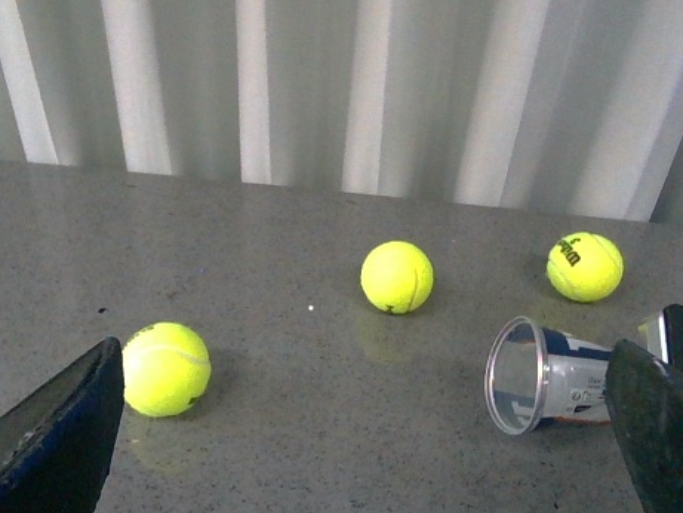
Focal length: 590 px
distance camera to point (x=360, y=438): 0.437 m
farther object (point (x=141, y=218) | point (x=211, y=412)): point (x=141, y=218)
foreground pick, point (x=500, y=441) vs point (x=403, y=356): point (x=500, y=441)
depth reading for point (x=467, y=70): 0.686 m
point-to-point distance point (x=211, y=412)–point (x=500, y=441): 0.216 m
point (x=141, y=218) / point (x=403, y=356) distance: 0.358 m
